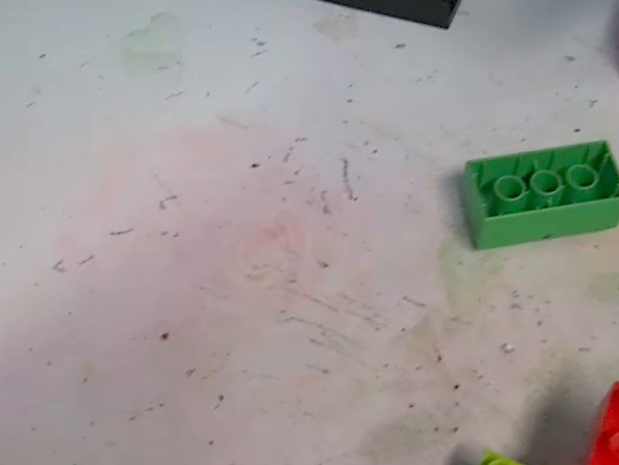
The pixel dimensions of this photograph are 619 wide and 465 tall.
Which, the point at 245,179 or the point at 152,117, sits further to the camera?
the point at 152,117

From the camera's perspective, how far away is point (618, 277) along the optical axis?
0.263 m

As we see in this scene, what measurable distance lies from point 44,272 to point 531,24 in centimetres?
27.3

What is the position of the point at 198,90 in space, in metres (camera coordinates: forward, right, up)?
(0.356, -0.055, 0.065)

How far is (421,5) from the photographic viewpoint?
0.360 metres

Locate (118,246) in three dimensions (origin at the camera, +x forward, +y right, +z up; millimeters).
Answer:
(303, -85, -9)

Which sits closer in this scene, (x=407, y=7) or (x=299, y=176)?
(x=299, y=176)

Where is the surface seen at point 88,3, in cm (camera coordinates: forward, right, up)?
(40.8, -12.3, 11.7)

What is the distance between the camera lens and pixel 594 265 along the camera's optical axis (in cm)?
26.7

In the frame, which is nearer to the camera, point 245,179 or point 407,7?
point 245,179

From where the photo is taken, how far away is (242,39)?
14.76 inches

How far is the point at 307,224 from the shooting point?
29.7 centimetres

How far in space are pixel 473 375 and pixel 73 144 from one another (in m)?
0.225

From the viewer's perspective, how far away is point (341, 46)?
1.193ft

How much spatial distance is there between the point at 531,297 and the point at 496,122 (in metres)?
0.095

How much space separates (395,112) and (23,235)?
184 millimetres

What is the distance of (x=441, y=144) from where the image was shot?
31.6cm

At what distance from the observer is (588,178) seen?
10.68 inches

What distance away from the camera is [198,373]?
26.2 cm

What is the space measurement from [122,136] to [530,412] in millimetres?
234

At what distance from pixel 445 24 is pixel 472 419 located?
0.694 feet
